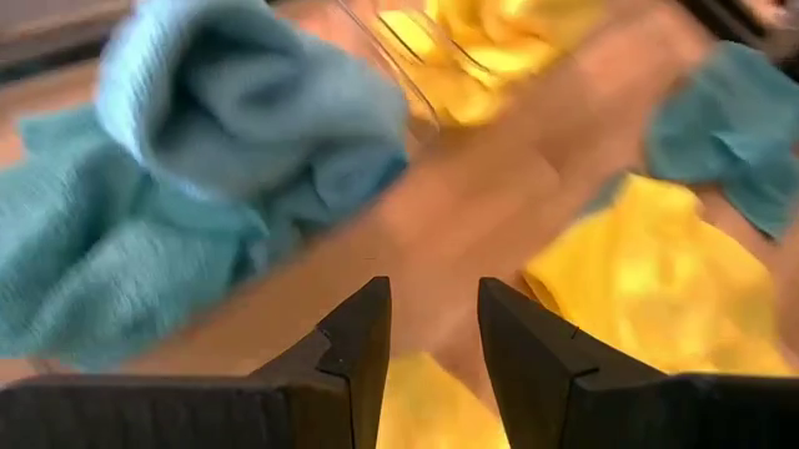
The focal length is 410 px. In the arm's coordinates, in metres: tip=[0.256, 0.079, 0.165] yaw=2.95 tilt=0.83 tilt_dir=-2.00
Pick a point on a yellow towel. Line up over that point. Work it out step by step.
Yellow towel: at (656, 282)
Going straight down, the gripper lands at: (351, 372)
Error right in the image ≈ 0.185 m
Error up in the image ≈ 0.053 m
Image right, in the arm's axes = (cos(yaw), sin(yaw)) = (cos(2.95), sin(2.95)) = (-0.982, 0.190)
Image up, in the arm's axes = (-sin(yaw), cos(yaw)) = (-0.190, -0.982)
Move = error right * image right + error up * image up = 0.185 * (-0.982, 0.190) + 0.053 * (-0.190, -0.982) = (-0.192, -0.017) m
New position = tip + move = (0.256, 0.079) + (-0.192, -0.017) = (0.064, 0.062) m
Length of the move = sqrt((-0.192)^2 + (-0.017)^2) = 0.193 m
Lined up before the move (within 0.02 m)? 0.193 >= 0.02, so no
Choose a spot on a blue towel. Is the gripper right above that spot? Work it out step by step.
Blue towel: at (231, 147)
Going straight down, the gripper lands at: (351, 372)
Error right in the image ≈ -0.074 m
Error up in the image ≈ 0.077 m
Image right, in the arm's axes = (cos(yaw), sin(yaw)) = (cos(2.95), sin(2.95)) = (-0.982, 0.190)
Image up, in the arm's axes = (-sin(yaw), cos(yaw)) = (-0.190, -0.982)
Move = error right * image right + error up * image up = -0.074 * (-0.982, 0.190) + 0.077 * (-0.190, -0.982) = (0.058, -0.090) m
New position = tip + move = (0.256, 0.079) + (0.058, -0.090) = (0.314, -0.011) m
Length of the move = sqrt(0.058^2 + (-0.090)^2) = 0.107 m
Lined up (within 0.02 m)? 0.107 >= 0.02, so no
